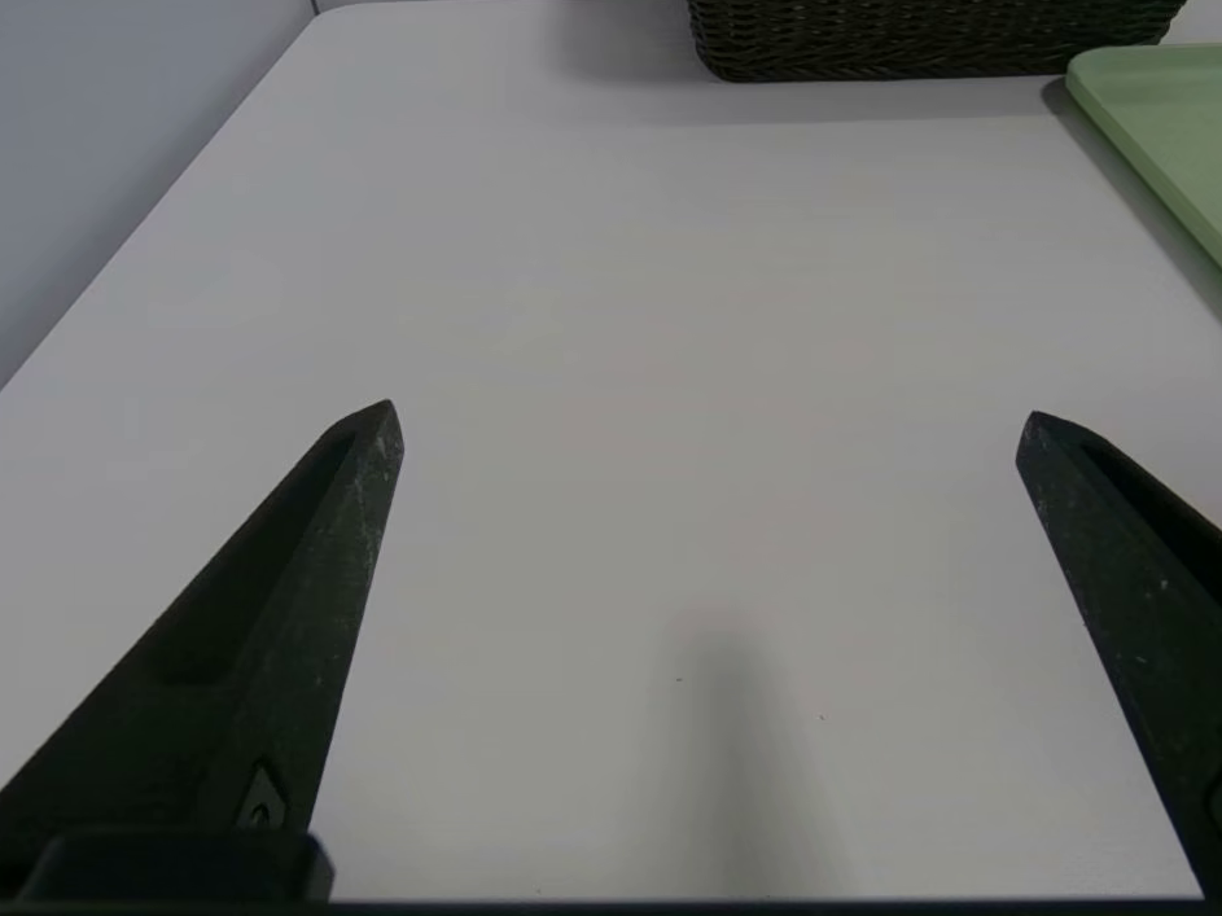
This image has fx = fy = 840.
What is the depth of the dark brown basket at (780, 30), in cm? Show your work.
True size ≈ 23.6 cm
Edge pixels: (693, 32), (1164, 32)
Apparent size = 1164 - 693 = 471 px
Depth = focal length × true size / apparent size = 840 × 23.6 / 471 = 42.1 cm
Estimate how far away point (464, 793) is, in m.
0.179
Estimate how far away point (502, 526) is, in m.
0.232
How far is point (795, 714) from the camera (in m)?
0.188
